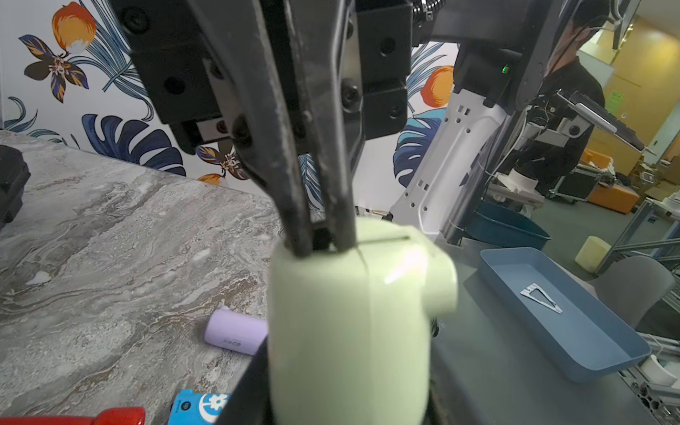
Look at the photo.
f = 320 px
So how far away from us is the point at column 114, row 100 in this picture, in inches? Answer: Roughly 26.3 in.
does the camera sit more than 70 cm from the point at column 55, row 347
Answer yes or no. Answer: No.
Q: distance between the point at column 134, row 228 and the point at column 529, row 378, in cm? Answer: Roughly 65.3 cm.
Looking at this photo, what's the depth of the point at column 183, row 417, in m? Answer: Roughly 0.313 m.
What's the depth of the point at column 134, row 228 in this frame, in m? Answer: Roughly 0.511 m.
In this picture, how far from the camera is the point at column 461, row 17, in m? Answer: Roughly 0.274 m.
